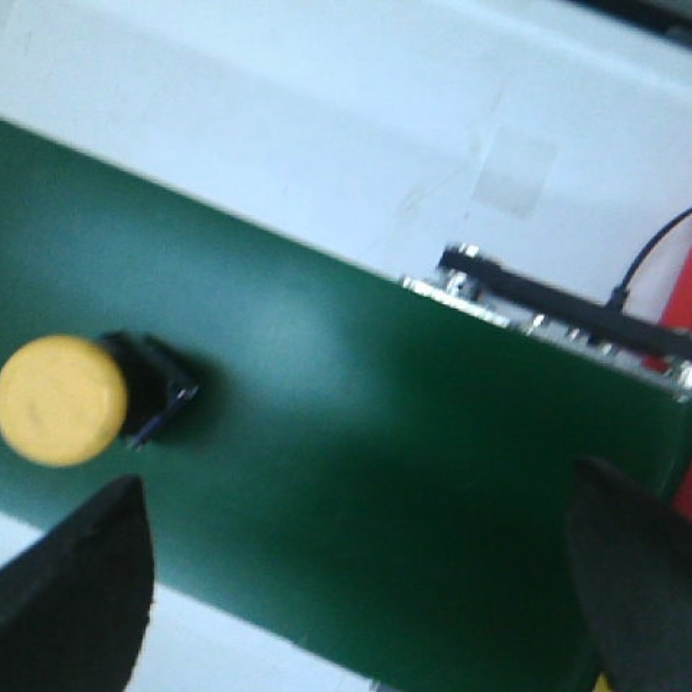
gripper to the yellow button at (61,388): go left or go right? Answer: left
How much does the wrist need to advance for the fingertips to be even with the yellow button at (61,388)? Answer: 10.6 cm
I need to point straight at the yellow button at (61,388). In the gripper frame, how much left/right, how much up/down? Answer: left by 9.6 cm / down by 2.6 cm
